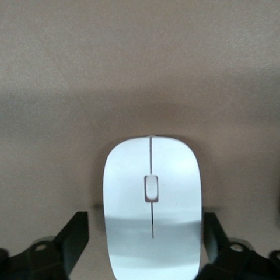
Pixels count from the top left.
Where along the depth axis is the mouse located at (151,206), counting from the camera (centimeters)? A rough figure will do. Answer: About 13 centimeters.
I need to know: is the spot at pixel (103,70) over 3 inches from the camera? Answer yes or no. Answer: Yes.
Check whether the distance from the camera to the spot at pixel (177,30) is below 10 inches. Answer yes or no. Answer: Yes.
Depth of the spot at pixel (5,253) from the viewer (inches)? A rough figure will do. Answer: About 4 inches.
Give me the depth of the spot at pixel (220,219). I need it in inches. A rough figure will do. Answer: About 6 inches.
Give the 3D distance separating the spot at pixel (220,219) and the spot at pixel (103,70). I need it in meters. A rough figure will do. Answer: About 0.12 meters.
